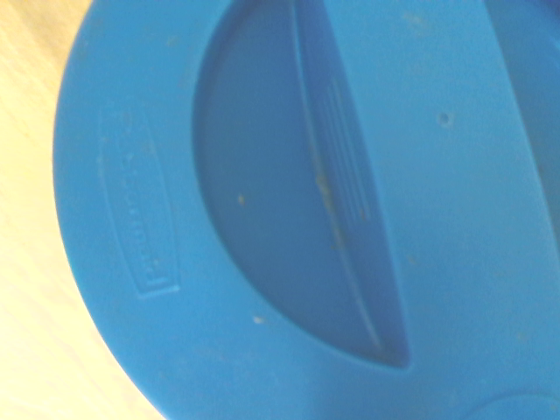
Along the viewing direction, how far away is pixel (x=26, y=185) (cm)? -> 32.5 centimetres
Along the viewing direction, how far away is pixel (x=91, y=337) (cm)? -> 42.0 centimetres
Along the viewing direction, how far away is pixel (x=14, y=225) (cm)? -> 34.0 centimetres
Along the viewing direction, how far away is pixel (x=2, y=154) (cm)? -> 30.9 centimetres
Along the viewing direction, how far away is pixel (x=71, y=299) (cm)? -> 39.3 centimetres
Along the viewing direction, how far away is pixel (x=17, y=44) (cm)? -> 28.1 centimetres
